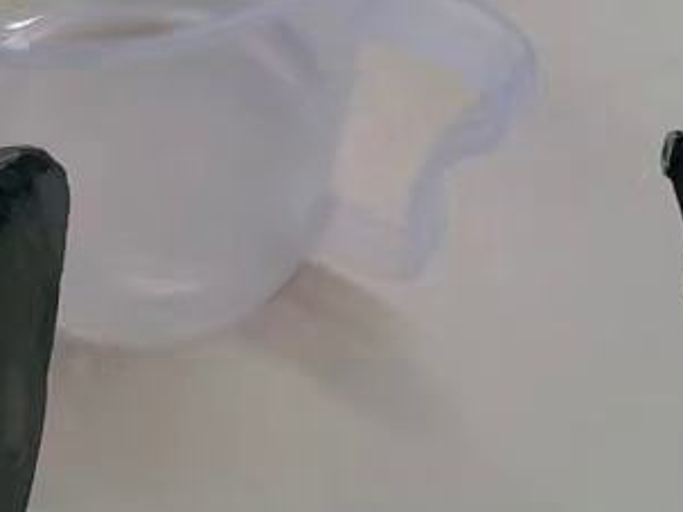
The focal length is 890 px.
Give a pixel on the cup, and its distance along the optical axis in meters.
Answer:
(116, 19), 0.186 meters

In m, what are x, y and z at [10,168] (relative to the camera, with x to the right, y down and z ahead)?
(-0.032, -0.009, 0.085)

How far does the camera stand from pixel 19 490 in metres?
0.08

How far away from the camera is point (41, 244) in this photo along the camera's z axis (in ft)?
0.28

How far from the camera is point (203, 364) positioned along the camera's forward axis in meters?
0.17

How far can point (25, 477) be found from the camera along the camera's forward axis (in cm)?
7.9

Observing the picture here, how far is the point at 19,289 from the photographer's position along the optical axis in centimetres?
7.8

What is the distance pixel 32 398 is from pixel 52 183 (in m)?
0.02

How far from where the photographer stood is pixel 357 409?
169mm

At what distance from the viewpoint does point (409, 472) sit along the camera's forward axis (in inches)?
6.50

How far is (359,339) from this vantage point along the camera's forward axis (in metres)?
0.17

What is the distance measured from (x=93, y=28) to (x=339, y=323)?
0.08 meters

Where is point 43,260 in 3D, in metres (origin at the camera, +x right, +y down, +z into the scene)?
(-0.029, 0.000, 0.087)

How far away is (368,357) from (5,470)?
0.10 m
